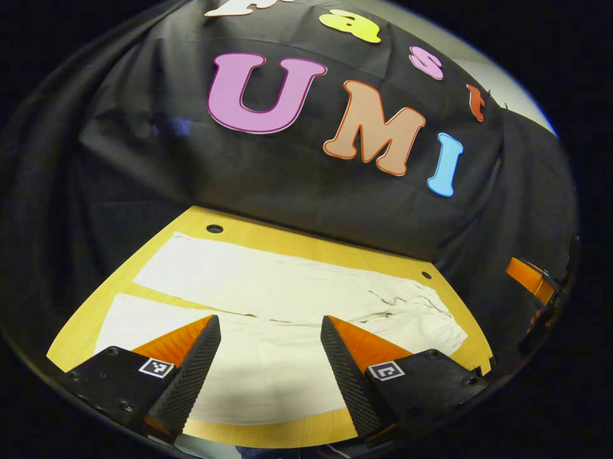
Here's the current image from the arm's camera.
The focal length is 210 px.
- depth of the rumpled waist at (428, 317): 40 centimeters
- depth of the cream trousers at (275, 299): 36 centimeters
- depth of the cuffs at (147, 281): 28 centimeters
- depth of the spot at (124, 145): 37 centimeters
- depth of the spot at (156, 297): 26 centimeters
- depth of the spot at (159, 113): 37 centimeters
